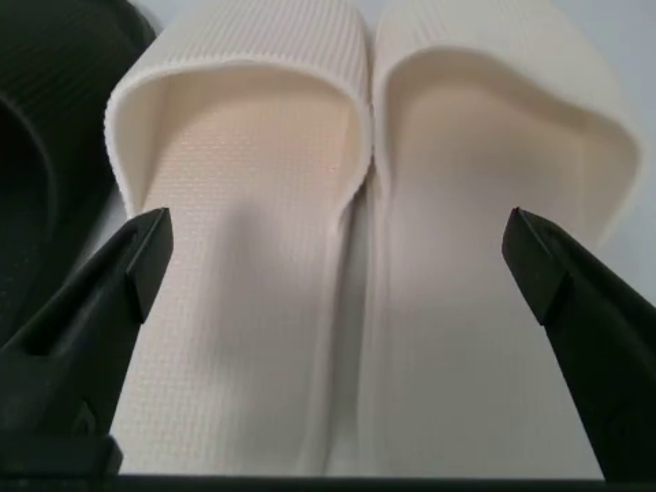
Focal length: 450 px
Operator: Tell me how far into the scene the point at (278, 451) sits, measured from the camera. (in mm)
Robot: The point at (278, 451) sits about 148 mm away.
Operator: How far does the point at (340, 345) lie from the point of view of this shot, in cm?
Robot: 17.1 cm, roughly.
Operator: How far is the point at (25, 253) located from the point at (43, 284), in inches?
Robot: My estimate is 0.7 in.
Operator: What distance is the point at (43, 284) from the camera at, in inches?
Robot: Looks like 7.3 in.
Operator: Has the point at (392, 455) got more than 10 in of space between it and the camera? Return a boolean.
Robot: false
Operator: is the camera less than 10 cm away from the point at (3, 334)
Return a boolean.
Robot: false
